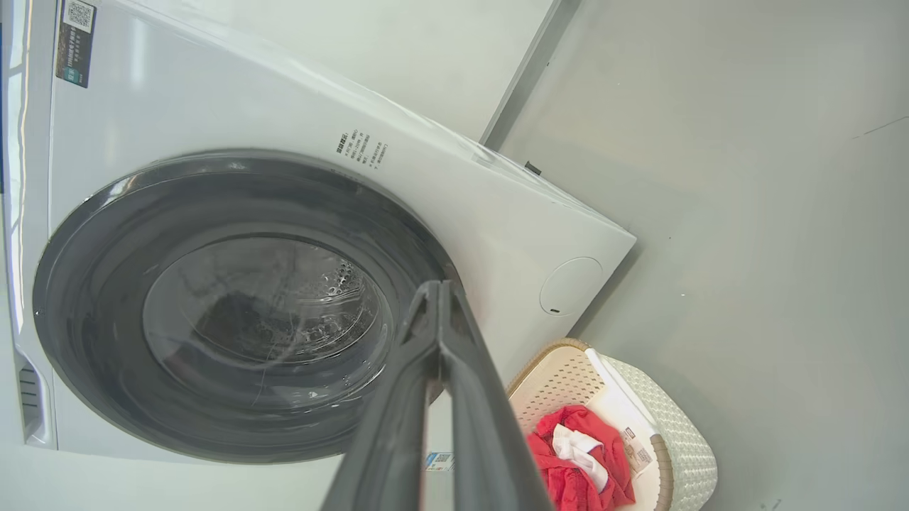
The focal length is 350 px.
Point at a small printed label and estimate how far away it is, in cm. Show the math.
Pixel: (364, 150)
Opposite edges: (339, 138), (383, 157)
Size in pixels = √((383 - 339)² + (157 - 138)²) = 48 px
Physical size ≈ 4.8 cm
Depth = focal length · physical size / size in pixels = 350 · 4.8 / 48 = 35.0 cm
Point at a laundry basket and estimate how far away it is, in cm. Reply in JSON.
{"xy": [572, 377], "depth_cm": 50.2}
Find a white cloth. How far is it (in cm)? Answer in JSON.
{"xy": [572, 444], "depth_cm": 46.7}
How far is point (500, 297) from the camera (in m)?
0.52
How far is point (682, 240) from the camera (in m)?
0.51
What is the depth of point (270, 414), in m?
0.55
